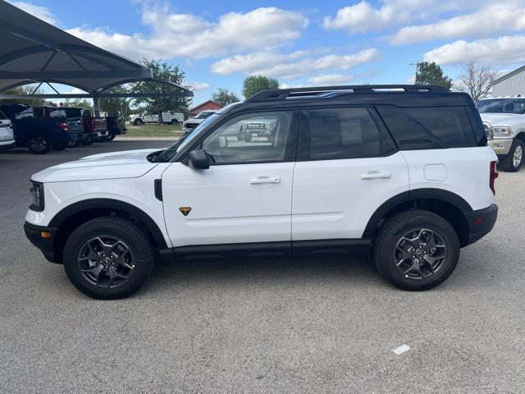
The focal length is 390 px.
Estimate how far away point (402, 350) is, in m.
2.88
